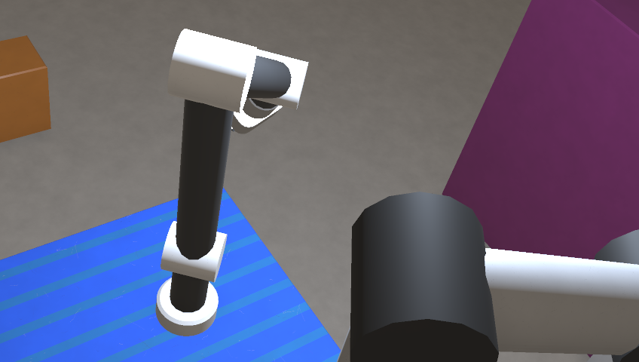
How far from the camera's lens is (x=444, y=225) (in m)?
0.577

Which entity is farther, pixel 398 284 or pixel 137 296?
pixel 137 296

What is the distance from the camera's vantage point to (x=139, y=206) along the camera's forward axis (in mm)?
2174

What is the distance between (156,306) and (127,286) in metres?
0.064

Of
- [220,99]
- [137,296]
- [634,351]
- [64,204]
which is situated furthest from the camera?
[64,204]

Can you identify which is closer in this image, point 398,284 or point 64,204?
point 398,284

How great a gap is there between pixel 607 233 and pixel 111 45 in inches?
63.30

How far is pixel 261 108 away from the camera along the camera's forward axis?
44.49 inches

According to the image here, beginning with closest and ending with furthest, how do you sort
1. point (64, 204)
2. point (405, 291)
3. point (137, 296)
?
point (405, 291) → point (137, 296) → point (64, 204)

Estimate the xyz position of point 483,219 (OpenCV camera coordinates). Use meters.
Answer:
(0.468, 0.111, 2.307)

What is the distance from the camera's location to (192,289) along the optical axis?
1052mm

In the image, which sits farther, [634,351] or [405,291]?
[634,351]

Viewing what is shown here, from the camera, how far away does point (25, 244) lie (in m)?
2.021

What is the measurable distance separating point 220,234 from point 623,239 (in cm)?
49.8

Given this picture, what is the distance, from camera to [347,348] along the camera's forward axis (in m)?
0.640

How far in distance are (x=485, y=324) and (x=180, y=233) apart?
515 mm

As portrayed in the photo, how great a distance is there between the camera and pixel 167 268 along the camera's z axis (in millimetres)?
1015

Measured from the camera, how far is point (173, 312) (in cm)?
108.8

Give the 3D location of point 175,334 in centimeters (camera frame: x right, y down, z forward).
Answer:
(-19.6, 20.9, 110.1)

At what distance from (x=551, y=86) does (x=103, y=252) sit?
1.217m

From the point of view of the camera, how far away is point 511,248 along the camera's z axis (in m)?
2.247

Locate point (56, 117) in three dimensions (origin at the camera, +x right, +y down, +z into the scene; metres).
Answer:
(-0.759, -0.184, 2.334)

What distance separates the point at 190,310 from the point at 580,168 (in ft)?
3.943
